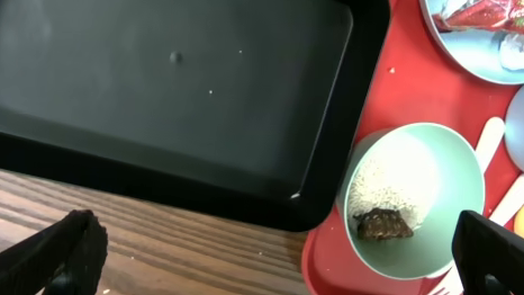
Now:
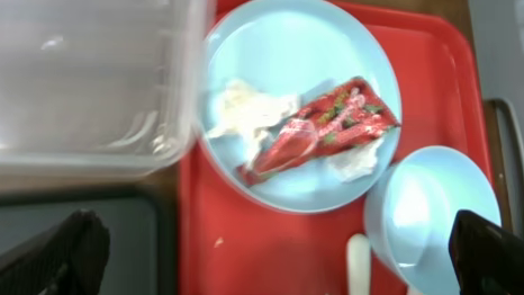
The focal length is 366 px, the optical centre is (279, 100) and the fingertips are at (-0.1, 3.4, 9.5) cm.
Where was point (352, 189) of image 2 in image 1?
[515, 76]
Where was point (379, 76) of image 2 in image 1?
out of view
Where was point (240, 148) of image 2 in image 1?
out of view
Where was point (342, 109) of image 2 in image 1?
out of view
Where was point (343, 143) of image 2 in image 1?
out of view
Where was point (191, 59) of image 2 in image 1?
out of view
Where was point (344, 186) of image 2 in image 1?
[505, 71]
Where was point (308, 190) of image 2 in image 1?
[474, 62]
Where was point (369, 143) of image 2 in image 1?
out of view
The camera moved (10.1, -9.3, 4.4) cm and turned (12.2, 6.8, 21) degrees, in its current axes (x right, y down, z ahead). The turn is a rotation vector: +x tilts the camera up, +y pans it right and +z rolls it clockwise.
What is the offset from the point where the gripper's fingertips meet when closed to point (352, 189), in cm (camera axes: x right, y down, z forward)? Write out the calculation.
In image 1: (515, 76)
Lens distortion: small
Without the rotation = (515, 76) rotated by (-12.2, -6.8, -21) degrees = (447, 82)
Parallax in y = 82 - 189 = -107 px
Pixels from centre = 82 - 100 = -18 px
Depth = (focal length · move down - pixels from centre · move ahead) / parallax = (366 · (-9.3) - (-18) · 4.4) / (-107) = (-3403.8 - (-79.2)) / (-107) = -3324.6 / (-107) = 31.1 cm
Right of the camera = (x - centre x) · depth / focal length = (352 - 279) · 31.1 / 366 = 6.2 cm
Down from the camera = (y - centre y) · depth / focal length = (189 - 100) · 31.1 / 366 = 7.6 cm
From the fingertips = (right, down, depth) - fingertips = (6.2, 7.6, 31.1) - (-0.1, 3.4, 9.5) = (6.3, 4.2, 21.6) cm
Between the fingers? no
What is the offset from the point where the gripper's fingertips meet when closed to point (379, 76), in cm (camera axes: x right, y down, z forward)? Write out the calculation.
In image 1: out of view, so can't triangulate
Estimated depth ≈ 33.9 cm
Right of the camera = (x - centre x) · depth / focal length = (379 - 279) · 33.9 / 366 = 9.3 cm
Down from the camera = (y - centre y) · depth / focal length = (76 - 100) · 33.9 / 366 = -2.2 cm
From the fingertips = (right, down, depth) - fingertips = (9.3, -2.2, 33.9) - (-0.1, 3.4, 9.5) = (9.4, -5.6, 24.4) cm
Between the fingers? no
